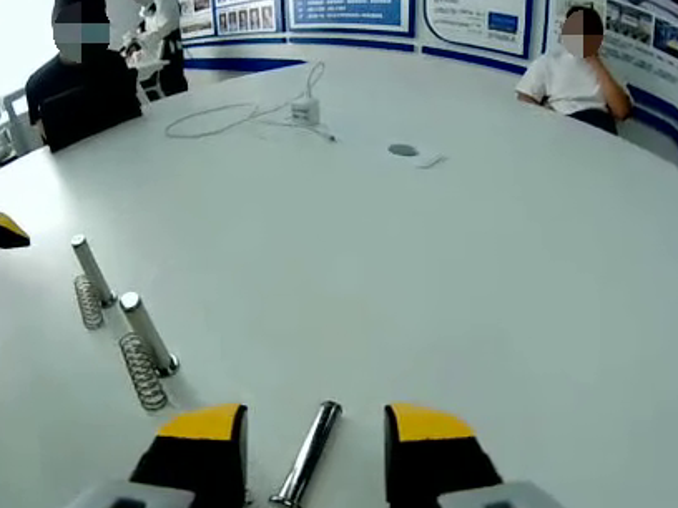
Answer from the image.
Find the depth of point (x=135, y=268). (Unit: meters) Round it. I'd say 0.25 m.
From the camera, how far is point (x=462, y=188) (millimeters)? About 355 mm.
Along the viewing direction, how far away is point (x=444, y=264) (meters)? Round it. Roughly 0.26 m.
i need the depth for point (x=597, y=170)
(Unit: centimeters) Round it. It's 43 cm away.
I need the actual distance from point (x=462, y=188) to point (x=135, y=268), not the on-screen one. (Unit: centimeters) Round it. I'd say 33 cm.
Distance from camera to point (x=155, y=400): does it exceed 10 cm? Yes.
